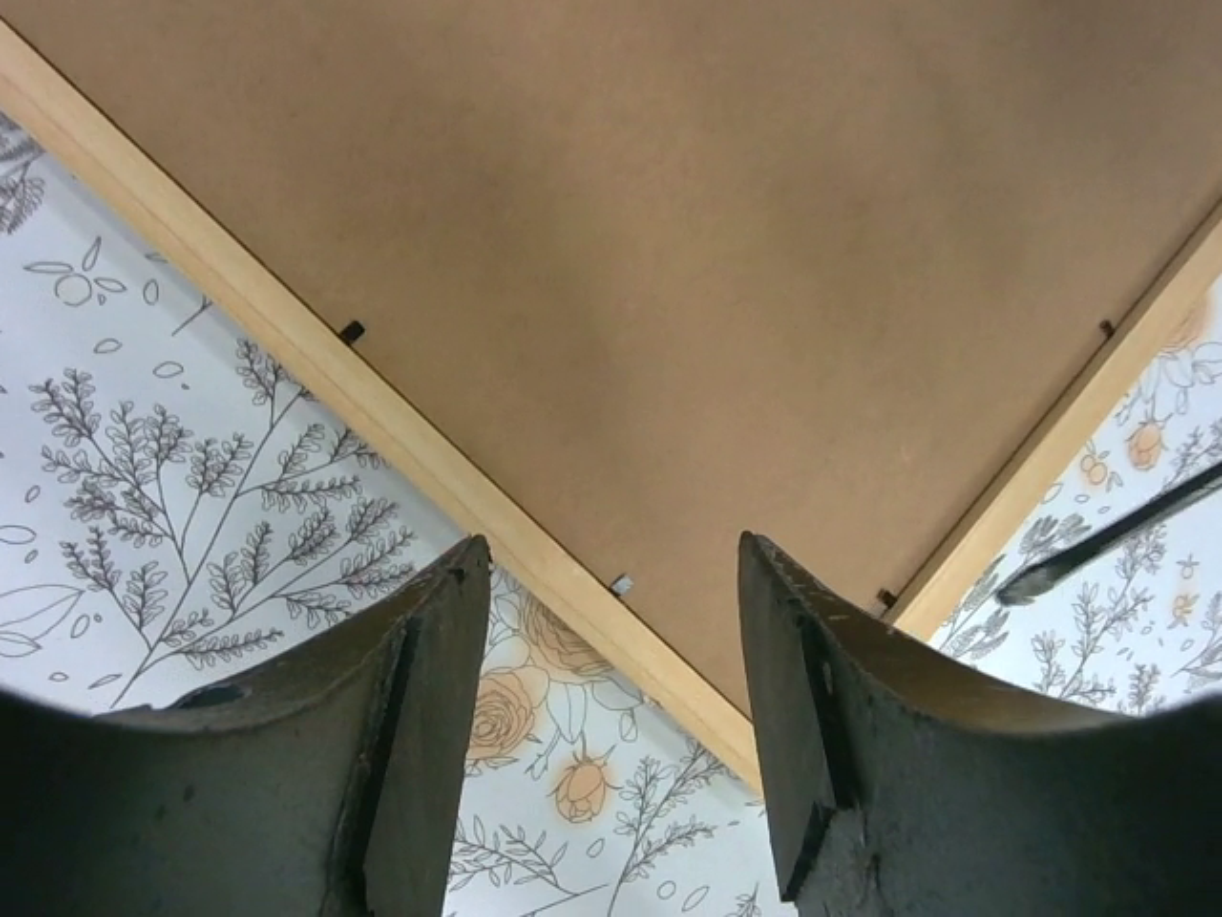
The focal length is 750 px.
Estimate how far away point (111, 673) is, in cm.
19.9
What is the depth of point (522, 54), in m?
0.21
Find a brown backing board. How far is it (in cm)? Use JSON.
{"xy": [770, 262], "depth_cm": 23.6}
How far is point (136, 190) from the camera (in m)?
0.18
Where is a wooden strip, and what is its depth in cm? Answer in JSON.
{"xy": [41, 100], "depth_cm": 17.8}
